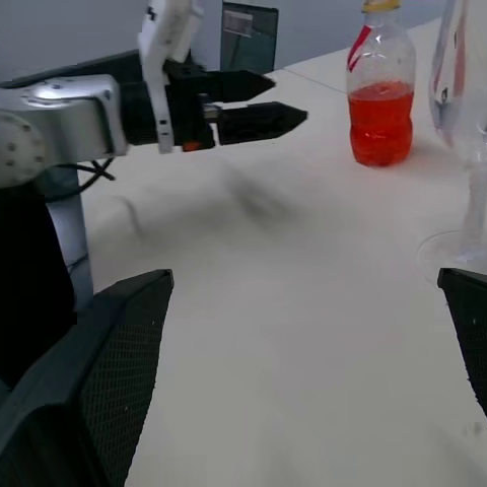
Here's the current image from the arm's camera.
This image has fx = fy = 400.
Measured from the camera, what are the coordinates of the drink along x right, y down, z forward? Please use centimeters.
[10.2, -12.5, 35.6]
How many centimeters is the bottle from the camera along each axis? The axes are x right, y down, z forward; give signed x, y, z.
[9.8, -15.3, 34.0]
